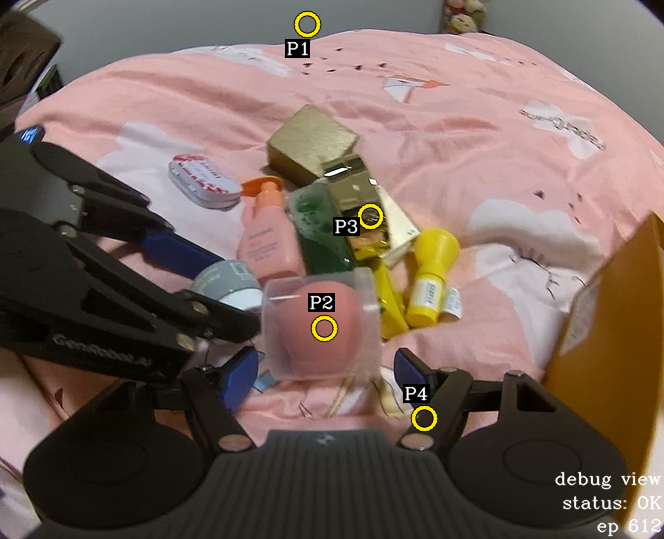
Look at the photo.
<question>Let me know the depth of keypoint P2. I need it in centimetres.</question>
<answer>12.4 centimetres.</answer>
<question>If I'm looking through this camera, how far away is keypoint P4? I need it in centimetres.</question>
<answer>6.7 centimetres.</answer>
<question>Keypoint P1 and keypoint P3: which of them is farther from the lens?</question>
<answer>Keypoint P1.</answer>
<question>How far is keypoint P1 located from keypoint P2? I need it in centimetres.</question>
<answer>152.9 centimetres.</answer>
